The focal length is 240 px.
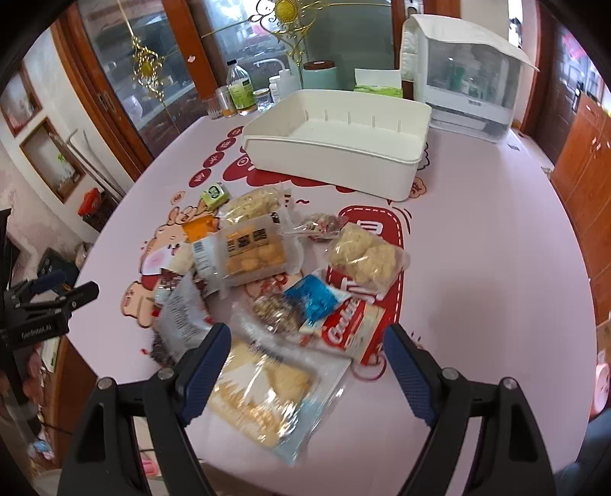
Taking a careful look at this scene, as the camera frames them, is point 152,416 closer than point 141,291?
Yes

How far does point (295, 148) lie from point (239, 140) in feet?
0.907

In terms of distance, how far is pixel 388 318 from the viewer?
24.8 centimetres

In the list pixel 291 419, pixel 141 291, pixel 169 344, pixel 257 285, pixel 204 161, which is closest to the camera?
pixel 291 419

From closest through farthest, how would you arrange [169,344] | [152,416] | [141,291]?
[152,416] < [169,344] < [141,291]

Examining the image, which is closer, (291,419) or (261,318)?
(291,419)

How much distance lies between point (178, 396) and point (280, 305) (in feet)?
0.601

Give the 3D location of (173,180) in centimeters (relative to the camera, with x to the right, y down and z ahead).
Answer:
(-32.8, -20.3, 48.4)

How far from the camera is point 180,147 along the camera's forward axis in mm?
587

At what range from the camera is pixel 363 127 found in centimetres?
45.7

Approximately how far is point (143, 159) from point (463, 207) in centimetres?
149.0

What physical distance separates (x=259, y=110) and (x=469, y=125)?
60.3 cm

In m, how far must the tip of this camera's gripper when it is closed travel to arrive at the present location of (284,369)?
0.107

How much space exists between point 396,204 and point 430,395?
31.2 centimetres

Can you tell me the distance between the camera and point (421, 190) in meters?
0.337

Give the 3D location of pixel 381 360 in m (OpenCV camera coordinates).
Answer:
(0.080, 0.105, 0.226)

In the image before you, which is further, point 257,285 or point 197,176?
point 197,176

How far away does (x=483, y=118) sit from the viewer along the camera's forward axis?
34.2 cm

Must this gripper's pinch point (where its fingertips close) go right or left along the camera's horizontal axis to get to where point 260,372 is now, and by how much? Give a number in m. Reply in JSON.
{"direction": "left", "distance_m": 0.046}

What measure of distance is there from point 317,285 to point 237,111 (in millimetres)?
674

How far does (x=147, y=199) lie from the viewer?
1.545ft

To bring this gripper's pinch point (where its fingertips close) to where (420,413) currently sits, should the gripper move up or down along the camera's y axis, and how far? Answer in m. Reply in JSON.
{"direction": "down", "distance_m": 0.021}

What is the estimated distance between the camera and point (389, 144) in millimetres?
411

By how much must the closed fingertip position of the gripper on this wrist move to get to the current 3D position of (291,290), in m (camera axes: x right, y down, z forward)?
(-0.018, -0.005, 0.132)

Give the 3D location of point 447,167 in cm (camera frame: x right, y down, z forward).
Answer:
(26.9, -18.2, 35.9)

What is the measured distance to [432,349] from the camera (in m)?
0.220

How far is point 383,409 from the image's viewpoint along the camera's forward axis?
19.8 cm
